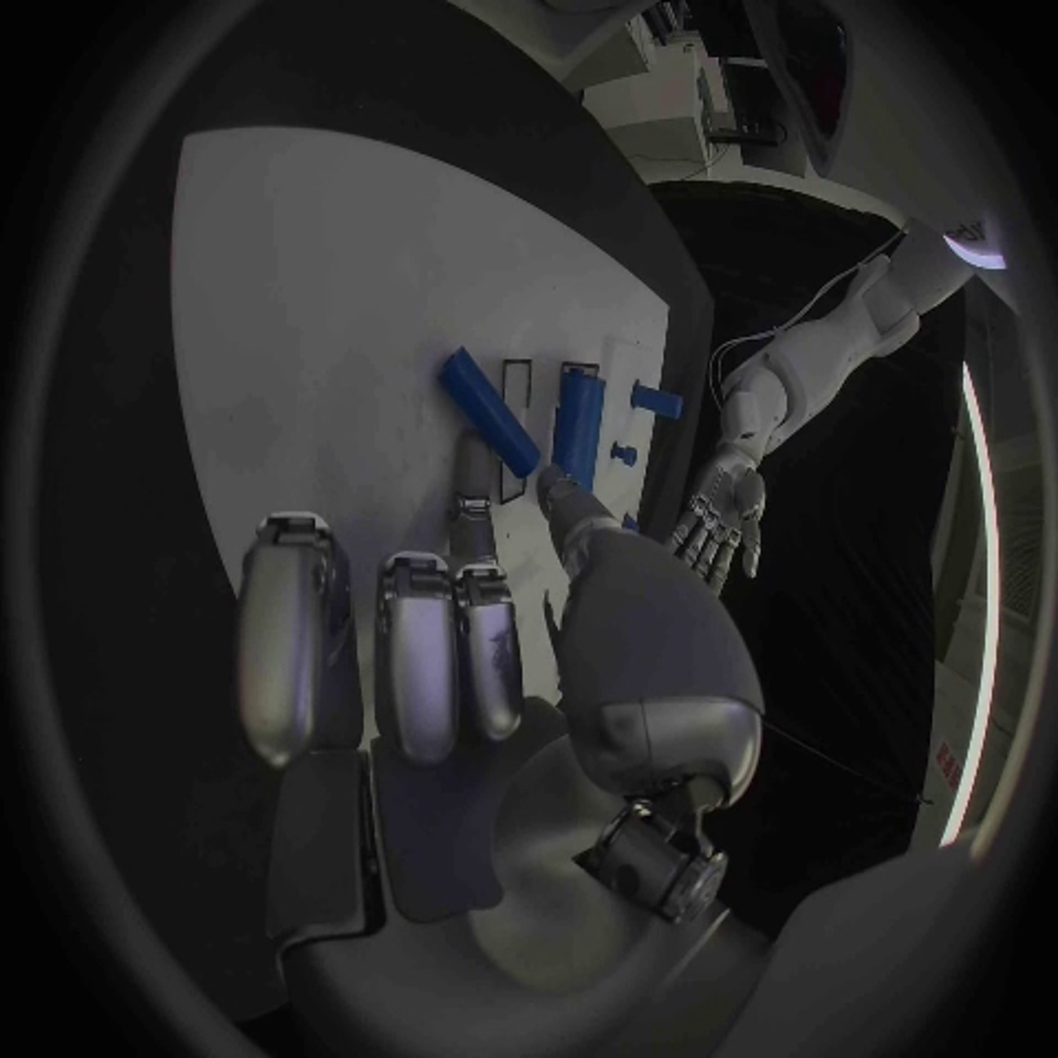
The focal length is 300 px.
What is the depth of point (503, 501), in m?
0.16
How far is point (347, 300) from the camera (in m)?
0.08
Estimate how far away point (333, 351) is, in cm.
8.3
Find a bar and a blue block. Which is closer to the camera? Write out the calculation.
Bar: at (490, 408), depth ≈ 12.1 cm
Blue block: at (578, 413), depth ≈ 15.6 cm
Compare the depths: 12.1 < 15.6
Closer: bar
